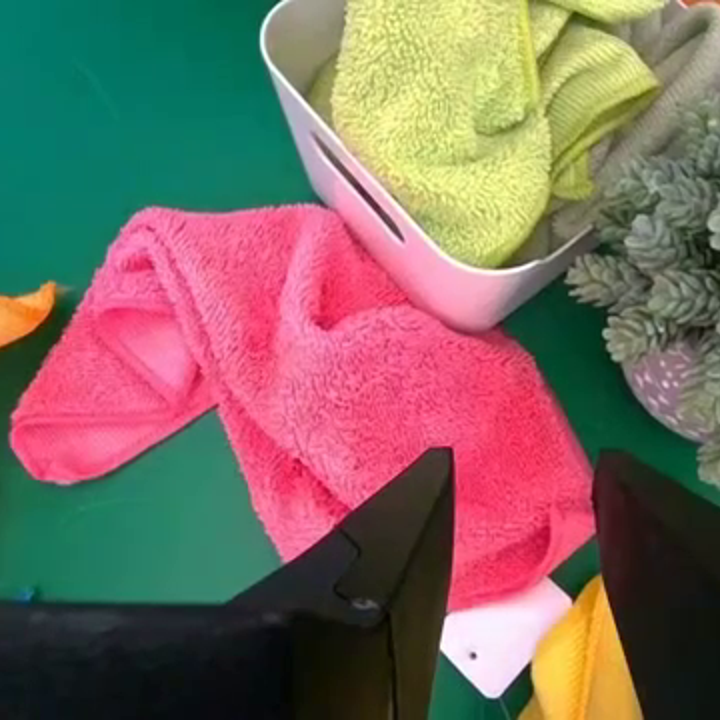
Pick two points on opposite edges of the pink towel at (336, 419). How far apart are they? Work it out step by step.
Actual size ≈ 22.5 cm
Edge pixels: (84, 297), (586, 540)
Size in pixels = sqrt((586 - 84)^2 + (540 - 297)^2) = 558 px
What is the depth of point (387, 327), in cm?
24.9
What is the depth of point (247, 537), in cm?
26.1
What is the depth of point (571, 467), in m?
0.272
